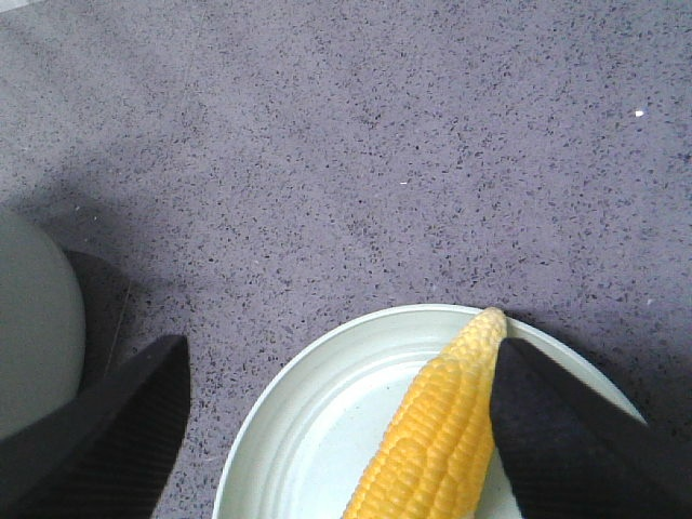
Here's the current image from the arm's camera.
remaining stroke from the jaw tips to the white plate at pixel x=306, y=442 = 11.3 centimeters
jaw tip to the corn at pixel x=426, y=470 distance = 10.6 centimeters
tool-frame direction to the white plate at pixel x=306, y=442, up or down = Down
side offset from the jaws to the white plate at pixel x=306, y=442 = Left by 1.8 centimeters
